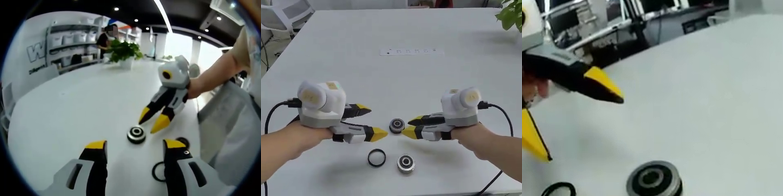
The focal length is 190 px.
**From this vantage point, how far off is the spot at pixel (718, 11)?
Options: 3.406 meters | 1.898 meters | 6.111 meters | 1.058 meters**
1.898 meters

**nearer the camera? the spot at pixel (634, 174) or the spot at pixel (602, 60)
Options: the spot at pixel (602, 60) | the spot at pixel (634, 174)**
the spot at pixel (634, 174)

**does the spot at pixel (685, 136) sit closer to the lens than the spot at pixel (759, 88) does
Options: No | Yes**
Yes

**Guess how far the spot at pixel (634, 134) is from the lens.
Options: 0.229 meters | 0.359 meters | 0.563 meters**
0.229 meters

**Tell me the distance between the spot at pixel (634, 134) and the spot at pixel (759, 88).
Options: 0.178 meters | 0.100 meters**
0.178 meters

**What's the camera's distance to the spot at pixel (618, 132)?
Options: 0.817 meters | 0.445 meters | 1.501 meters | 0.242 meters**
0.242 meters

